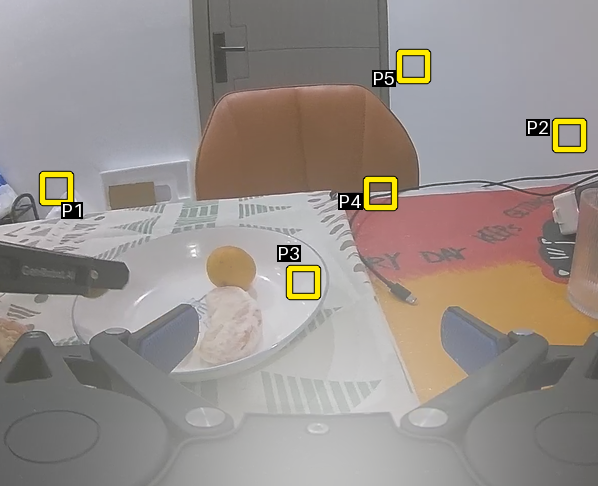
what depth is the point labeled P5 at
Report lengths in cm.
136.7
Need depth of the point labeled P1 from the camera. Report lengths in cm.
168.7
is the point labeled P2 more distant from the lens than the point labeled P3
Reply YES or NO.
YES
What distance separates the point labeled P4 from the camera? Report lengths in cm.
58.7
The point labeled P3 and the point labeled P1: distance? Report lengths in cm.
191.1
